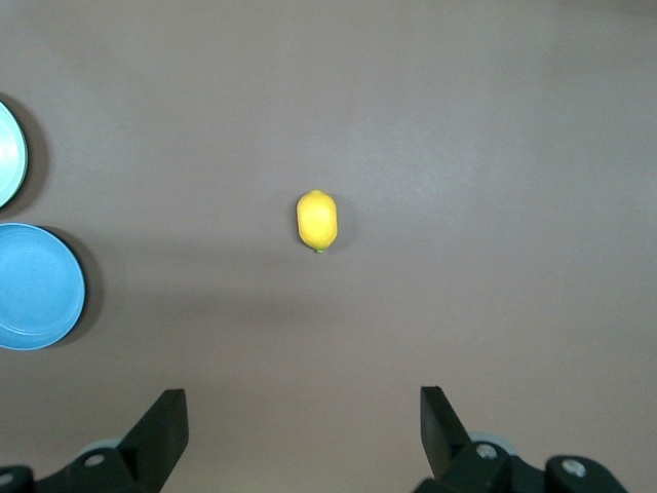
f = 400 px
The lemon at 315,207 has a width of 5.6 centimetres.
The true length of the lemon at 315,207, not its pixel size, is 8.9 centimetres.
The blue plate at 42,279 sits 61.3 centimetres from the camera.
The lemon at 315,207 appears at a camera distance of 55.6 centimetres.
